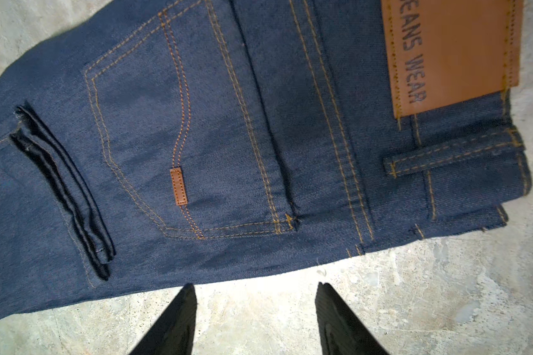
Would you say the pocket @ x=177, y=112 is less than 53 mm from the gripper's fingertips? Yes or no?
No
What is the depth value of the denim @ x=231, y=83 (millimeters)?
Estimated at 147 mm.
The denim @ x=231, y=83 is the target. How far do I shift sideways and vertically to align (millimeters)?
It needs 15 mm left and 74 mm up.
